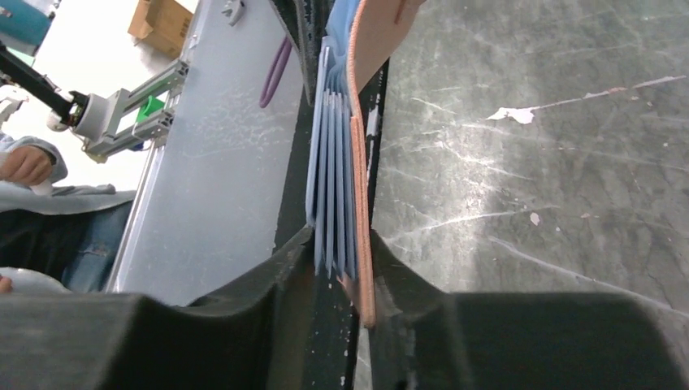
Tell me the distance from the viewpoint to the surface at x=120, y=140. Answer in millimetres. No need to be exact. Depth: 820 millimeters.
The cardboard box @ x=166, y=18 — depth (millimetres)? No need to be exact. I'd say 2361 millimeters.
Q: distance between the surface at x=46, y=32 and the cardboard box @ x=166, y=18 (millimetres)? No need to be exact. About 668 millimeters, straight-line.
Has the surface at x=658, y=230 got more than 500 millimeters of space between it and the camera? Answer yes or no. No.
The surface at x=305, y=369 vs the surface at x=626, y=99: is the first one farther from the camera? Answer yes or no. Yes.
